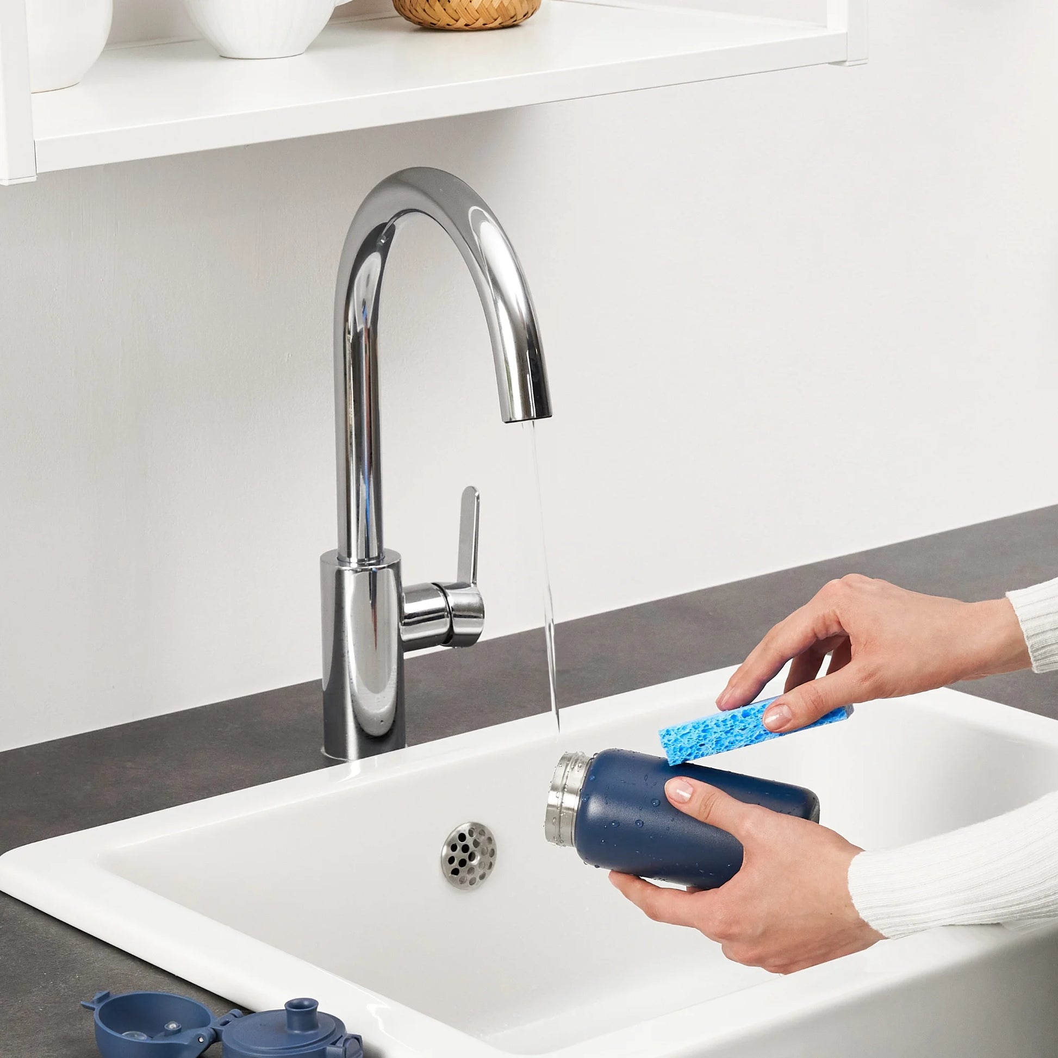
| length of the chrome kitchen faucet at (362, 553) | 0.38 m. |
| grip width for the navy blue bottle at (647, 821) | 0.07 m. |
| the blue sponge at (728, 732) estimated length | 0.11 m. |
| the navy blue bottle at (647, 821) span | 0.15 m. |
